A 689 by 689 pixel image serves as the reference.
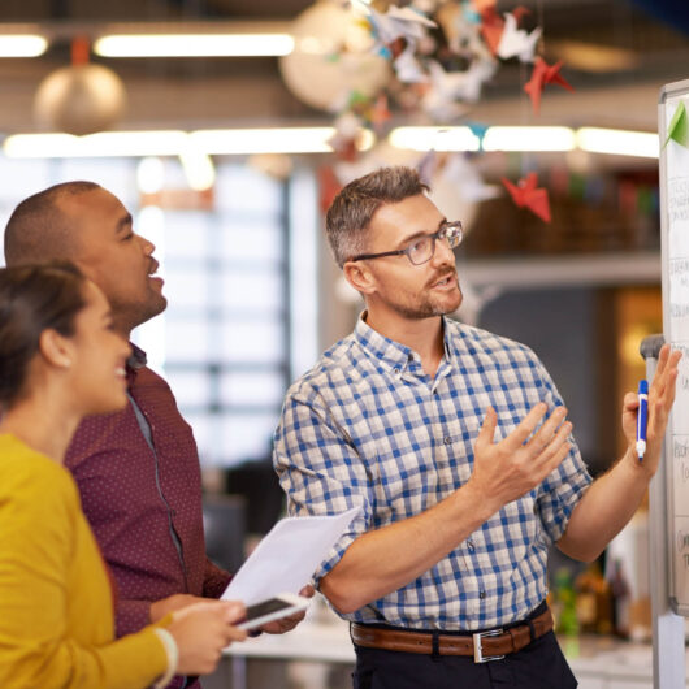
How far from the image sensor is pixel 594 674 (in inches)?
152

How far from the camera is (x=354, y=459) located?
2.39m

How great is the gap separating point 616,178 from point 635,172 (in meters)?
0.15

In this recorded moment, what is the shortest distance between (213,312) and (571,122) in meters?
4.74

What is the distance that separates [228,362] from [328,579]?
8.33 meters

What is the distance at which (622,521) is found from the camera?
2.48 metres

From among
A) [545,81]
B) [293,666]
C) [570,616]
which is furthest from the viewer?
[293,666]

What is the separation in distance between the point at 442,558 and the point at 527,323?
26.8ft

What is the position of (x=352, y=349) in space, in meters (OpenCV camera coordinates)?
(0.02, 0.01, 2.54)

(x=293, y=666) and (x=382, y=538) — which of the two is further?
(x=293, y=666)

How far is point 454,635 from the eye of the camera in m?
2.36

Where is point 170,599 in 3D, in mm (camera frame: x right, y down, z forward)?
(-278, 409, 2037)

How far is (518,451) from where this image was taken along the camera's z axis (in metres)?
2.16

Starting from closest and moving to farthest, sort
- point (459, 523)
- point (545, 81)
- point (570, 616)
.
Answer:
1. point (459, 523)
2. point (545, 81)
3. point (570, 616)

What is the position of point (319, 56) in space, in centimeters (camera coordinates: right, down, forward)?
(-9, -105, 464)

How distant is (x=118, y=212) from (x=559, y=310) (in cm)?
821

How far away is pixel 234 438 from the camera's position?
416 inches

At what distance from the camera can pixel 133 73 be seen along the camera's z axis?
10333 mm

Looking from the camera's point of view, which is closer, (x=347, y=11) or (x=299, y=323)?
(x=347, y=11)

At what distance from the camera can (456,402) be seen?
2488 mm

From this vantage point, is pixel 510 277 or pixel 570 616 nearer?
pixel 570 616

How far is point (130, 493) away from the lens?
2.14 meters

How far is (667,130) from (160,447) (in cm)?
127
